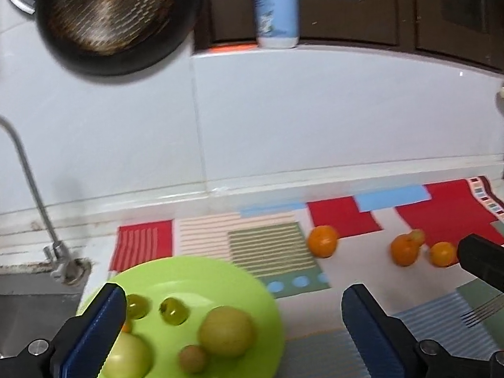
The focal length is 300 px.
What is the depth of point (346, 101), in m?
0.40
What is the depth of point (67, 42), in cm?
27.7
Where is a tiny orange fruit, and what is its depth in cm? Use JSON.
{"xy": [324, 238], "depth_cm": 35.3}
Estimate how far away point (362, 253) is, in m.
0.37
